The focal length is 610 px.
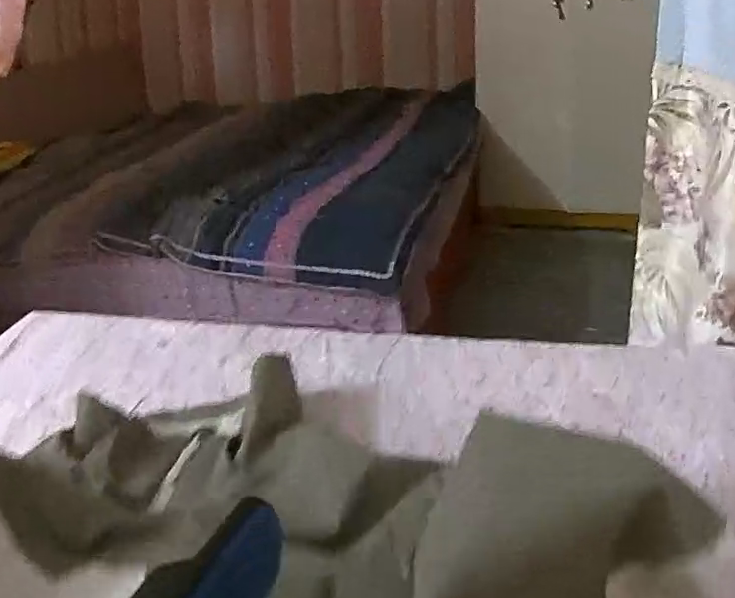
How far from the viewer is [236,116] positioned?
290.5cm

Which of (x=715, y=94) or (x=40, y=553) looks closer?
(x=40, y=553)

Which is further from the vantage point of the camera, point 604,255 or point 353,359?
point 604,255

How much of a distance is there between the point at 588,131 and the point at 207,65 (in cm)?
228.7

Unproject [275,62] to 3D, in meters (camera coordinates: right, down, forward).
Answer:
(-0.584, -1.334, 3.317)

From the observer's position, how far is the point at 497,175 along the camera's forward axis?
103.85 inches

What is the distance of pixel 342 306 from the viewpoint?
1.419m

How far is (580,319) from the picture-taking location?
6.368 ft

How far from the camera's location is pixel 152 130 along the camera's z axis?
2.894 m

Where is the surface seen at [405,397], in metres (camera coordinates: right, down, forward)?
(0.030, 0.081, 0.504)

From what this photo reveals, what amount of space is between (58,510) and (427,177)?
1.453 metres

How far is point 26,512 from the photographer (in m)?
0.367

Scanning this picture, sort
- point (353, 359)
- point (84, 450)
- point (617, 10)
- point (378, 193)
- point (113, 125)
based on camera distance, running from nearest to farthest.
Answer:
1. point (84, 450)
2. point (353, 359)
3. point (378, 193)
4. point (617, 10)
5. point (113, 125)

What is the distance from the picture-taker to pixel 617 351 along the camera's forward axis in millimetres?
511

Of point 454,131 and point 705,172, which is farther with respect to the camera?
point 454,131

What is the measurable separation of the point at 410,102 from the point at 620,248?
116.7 centimetres

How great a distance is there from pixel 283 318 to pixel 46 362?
0.889m

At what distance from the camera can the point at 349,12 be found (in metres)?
3.064

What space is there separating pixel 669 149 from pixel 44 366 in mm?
689

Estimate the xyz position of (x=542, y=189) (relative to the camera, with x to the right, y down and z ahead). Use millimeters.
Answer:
(762, -490, 2603)

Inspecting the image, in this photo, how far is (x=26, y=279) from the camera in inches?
68.83

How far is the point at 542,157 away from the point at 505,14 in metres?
0.652

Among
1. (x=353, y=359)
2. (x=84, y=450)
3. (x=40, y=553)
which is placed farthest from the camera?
(x=353, y=359)
